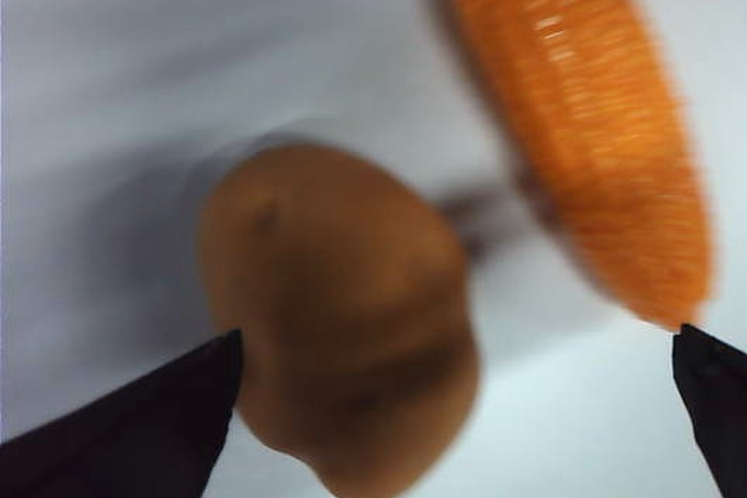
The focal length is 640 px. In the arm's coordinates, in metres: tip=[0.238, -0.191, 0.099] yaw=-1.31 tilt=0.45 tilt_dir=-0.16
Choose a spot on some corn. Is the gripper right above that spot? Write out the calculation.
Corn: at (584, 109)
Spot straight below the gripper: (438, 332)
Gap right in the picture ≈ 0.042 m
Gap up in the picture ≈ 0.059 m
Picture right, in the arm's axes = (cos(yaw), sin(yaw)) = (cos(-1.31), sin(-1.31)) = (0.258, -0.966)
Picture up, in the arm's axes = (-sin(yaw), cos(yaw)) = (0.966, 0.258)
Move = gap right · picture right + gap up · picture up = 0.042 · (0.258, -0.966) + 0.059 · (0.966, 0.258) = (0.068, -0.025) m
Target = tip + move = (0.238, -0.191) + (0.068, -0.025) = (0.306, -0.216) m
Length of the move = √(0.068² + (-0.025)²) = 0.072 m
Lined up (within 0.02 m)? 0.072 ≥ 0.02, so no
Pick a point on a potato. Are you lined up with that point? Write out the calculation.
Potato: at (345, 332)
Spot straight below the gripper: (438, 332)
Gap right in the picture ≈ -0.023 m
Gap up in the picture ≈ 0.001 m
Picture right, in the arm's axes = (cos(yaw), sin(yaw)) = (cos(-1.31), sin(-1.31)) = (0.258, -0.966)
Picture up, in the arm's axes = (-sin(yaw), cos(yaw)) = (0.966, 0.258)
Move = gap right · picture right + gap up · picture up = -0.023 · (0.258, -0.966) + 0.001 · (0.966, 0.258) = (-0.005, 0.022) m
Target = tip + move = (0.238, -0.191) + (-0.005, 0.022) = (0.233, -0.169) m
Length of the move = √((-0.005)² + 0.022²) = 0.023 m
Lined up (within 0.02 m)? 0.023 ≥ 0.02, so no
